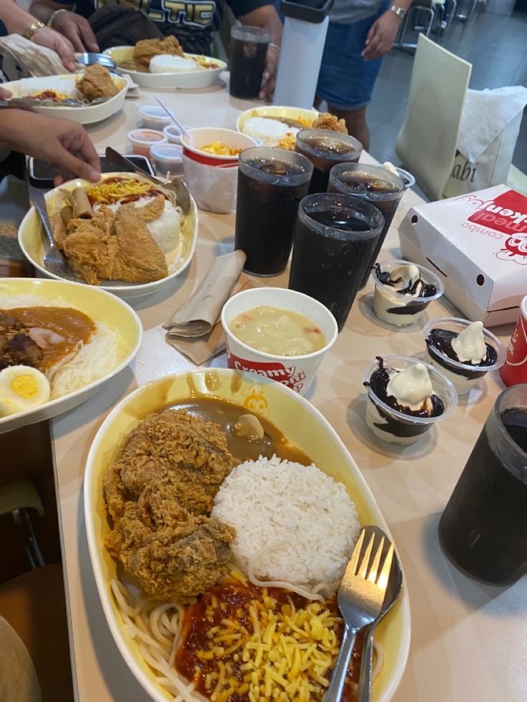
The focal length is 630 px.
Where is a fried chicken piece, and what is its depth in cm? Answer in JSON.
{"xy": [170, 544], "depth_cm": 41.4}
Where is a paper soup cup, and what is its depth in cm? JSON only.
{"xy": [270, 362], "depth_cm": 52.6}
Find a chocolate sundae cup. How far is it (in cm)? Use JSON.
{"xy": [402, 410], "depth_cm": 52.8}
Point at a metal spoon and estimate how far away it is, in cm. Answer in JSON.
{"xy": [54, 250], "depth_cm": 65.0}
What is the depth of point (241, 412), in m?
0.529
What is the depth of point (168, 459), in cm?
45.9
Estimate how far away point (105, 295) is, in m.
0.592
